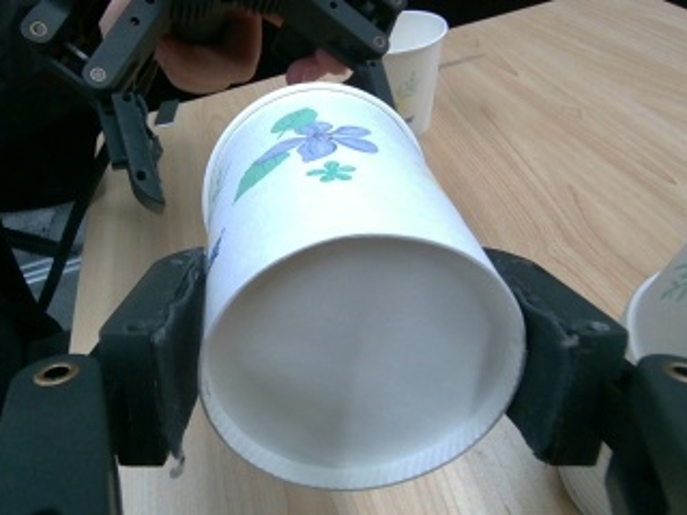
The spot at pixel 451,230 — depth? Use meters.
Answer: About 0.075 meters
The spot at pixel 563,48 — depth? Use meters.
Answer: About 0.465 meters
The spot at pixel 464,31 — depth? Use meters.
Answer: About 0.518 meters
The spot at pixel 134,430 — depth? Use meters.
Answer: About 0.069 meters
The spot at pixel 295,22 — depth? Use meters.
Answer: About 0.185 meters
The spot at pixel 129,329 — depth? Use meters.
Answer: About 0.067 meters
